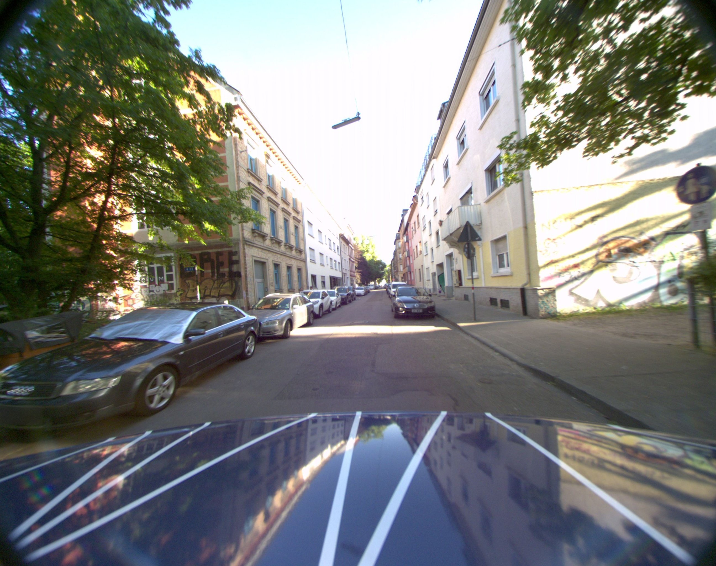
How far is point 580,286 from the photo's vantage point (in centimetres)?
763

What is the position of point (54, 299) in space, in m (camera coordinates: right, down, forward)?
(-9.25, 0.41, 7.64)

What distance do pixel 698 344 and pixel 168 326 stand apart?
8.88 m

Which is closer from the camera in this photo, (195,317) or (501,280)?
(195,317)

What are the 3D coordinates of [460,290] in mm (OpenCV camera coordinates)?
(6252, 272, 15518)

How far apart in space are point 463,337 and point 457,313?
4.07m

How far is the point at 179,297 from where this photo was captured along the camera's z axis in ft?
43.5

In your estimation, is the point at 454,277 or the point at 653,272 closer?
the point at 653,272

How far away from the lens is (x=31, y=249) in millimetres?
7191

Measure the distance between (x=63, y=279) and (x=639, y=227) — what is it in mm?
17081

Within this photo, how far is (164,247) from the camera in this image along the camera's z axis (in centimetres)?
1127

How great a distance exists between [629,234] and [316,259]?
2349 centimetres

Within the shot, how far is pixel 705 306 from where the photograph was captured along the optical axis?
3.75m

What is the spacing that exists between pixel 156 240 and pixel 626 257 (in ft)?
56.9

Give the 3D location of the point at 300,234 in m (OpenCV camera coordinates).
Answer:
(-5.26, -4.62, 22.60)

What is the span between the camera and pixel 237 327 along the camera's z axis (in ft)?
18.9

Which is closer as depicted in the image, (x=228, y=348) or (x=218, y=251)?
(x=228, y=348)

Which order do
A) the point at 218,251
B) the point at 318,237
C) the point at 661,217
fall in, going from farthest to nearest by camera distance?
the point at 318,237 → the point at 218,251 → the point at 661,217

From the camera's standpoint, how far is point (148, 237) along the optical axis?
35.9 ft

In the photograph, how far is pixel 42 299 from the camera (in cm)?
736

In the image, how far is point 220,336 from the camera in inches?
201

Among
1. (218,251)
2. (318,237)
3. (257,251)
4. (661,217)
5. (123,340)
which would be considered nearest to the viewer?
(123,340)

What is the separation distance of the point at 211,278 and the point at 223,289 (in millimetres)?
896
